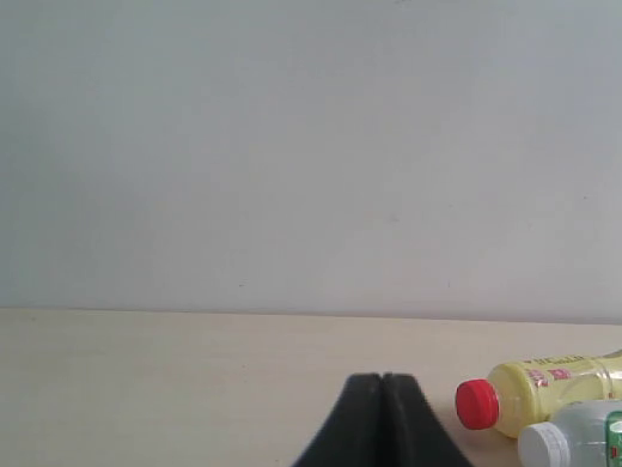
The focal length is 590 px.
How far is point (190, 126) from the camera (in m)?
0.624
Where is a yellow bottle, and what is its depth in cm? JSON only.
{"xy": [519, 395], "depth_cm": 48.9}
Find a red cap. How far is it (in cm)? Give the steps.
Position in the image: (476, 404)
Edge pixels: (477, 380), (477, 429)
Size in pixels = 429 - 380 = 49 px
Physical size: about 4.0 cm
Distance from the camera = focal length * physical size / size in pixels = 590 * 4.0 / 49 = 48.2 cm
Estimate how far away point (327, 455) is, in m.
0.085
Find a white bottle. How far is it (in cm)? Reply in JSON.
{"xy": [593, 443], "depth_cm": 43.6}
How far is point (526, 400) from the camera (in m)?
0.486
